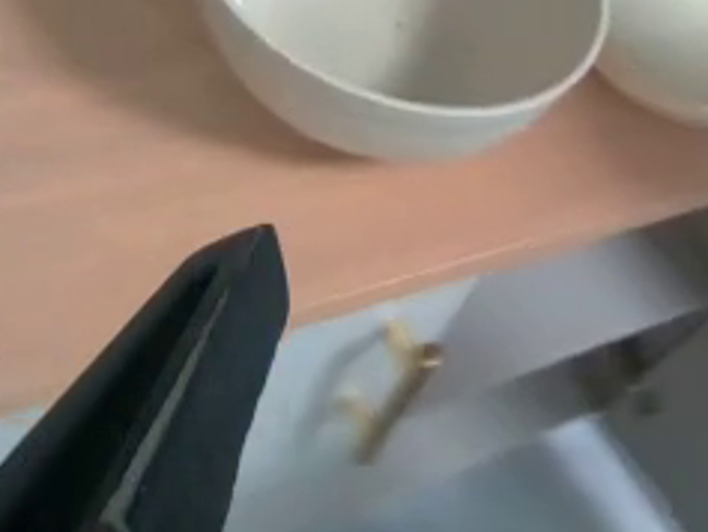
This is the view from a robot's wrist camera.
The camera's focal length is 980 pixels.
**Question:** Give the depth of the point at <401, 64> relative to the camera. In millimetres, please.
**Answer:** 368 millimetres

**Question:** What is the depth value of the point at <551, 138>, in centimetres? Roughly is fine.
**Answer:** 36 centimetres

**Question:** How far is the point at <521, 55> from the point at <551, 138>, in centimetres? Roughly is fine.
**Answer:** 3 centimetres

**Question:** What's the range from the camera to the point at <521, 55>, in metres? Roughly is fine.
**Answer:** 0.35 metres

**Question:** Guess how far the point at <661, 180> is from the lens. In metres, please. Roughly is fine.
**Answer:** 0.36 metres

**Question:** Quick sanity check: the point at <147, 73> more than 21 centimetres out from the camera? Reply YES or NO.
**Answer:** YES

